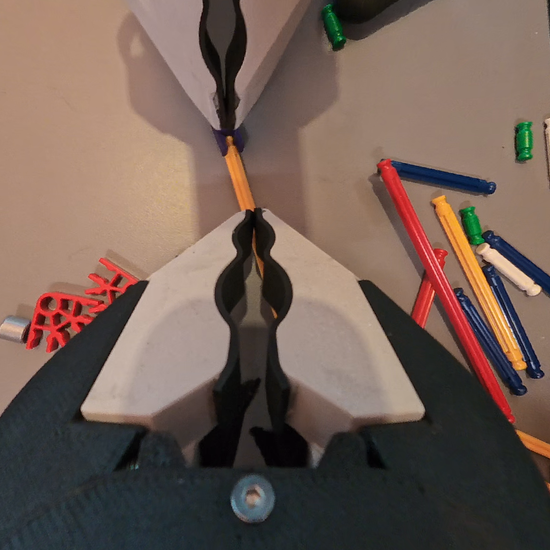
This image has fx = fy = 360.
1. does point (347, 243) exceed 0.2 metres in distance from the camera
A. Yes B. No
B
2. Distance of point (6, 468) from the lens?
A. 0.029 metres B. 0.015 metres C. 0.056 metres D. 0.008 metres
C
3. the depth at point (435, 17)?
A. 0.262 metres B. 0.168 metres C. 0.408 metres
B
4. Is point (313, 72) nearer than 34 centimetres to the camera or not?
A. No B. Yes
B
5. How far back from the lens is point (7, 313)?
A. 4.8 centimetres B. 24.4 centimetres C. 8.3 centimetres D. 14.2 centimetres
D
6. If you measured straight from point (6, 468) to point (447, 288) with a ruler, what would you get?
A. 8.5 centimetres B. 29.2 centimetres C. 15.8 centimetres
C
